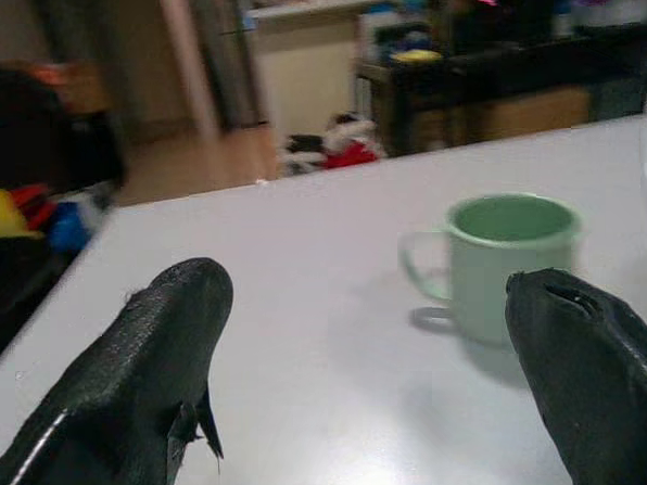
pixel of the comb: comb not visible
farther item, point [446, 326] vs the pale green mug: point [446, 326]
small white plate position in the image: no small white plate in this image
